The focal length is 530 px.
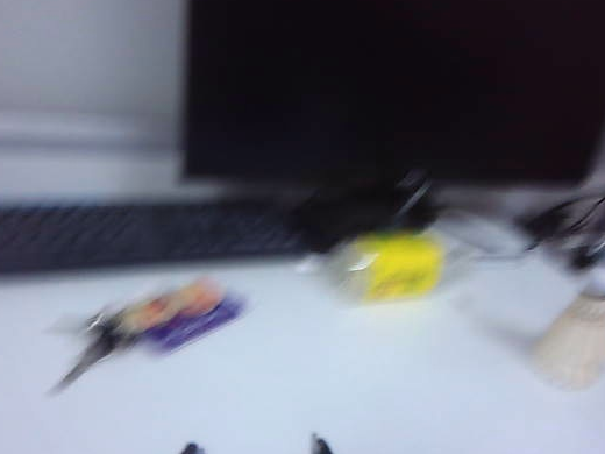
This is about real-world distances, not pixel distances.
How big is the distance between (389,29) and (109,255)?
36.5 cm

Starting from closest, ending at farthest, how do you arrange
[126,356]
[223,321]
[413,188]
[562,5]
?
[126,356] → [223,321] → [562,5] → [413,188]

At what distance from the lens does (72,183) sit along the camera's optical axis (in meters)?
0.625

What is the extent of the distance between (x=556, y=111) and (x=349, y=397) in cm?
46.6

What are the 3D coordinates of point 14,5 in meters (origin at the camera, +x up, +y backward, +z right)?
(0.222, -0.543, -0.288)

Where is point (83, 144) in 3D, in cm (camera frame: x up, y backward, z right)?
(9.3, -61.1, -24.9)

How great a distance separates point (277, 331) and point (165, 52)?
1.113 ft

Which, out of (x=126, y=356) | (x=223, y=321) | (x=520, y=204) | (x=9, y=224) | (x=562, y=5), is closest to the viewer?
(x=126, y=356)

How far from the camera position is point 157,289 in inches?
20.66

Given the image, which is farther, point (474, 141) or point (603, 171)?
point (603, 171)

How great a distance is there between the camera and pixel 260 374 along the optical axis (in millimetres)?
438

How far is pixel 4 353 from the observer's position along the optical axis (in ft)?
1.377

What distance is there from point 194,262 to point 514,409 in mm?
338

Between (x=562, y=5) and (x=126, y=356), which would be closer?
(x=126, y=356)

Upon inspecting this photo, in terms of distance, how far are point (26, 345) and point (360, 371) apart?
27.7cm

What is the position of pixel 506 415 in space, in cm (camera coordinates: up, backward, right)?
(-15.7, -43.5, 17.1)

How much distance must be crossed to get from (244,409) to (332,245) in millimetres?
262

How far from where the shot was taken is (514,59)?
615 mm

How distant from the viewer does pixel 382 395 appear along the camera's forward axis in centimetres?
43.6

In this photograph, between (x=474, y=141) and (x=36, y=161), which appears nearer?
(x=36, y=161)

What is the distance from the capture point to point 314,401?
419 mm

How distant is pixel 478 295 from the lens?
0.604 m

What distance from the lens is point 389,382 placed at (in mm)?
451
